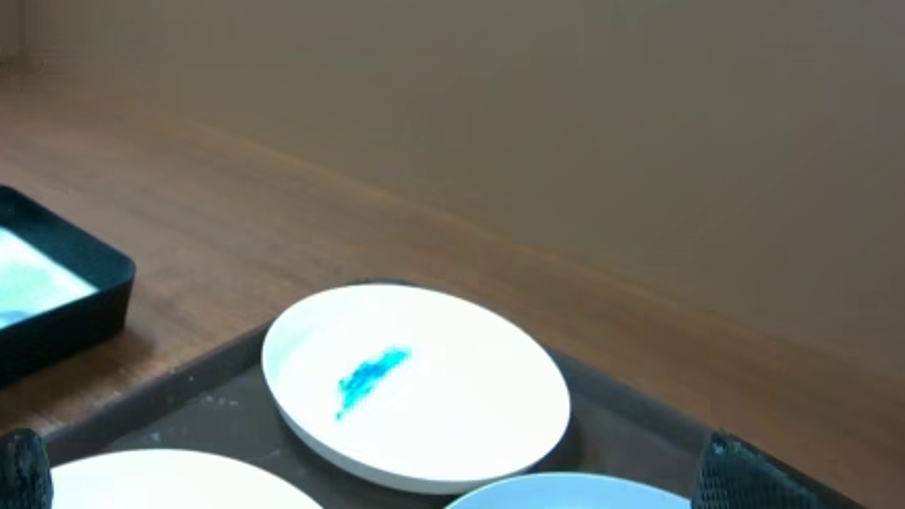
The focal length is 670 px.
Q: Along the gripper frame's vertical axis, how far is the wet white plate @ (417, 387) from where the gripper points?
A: 7.7 in down
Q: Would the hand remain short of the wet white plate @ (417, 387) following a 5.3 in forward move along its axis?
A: yep
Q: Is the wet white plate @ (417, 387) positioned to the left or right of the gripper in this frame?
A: right
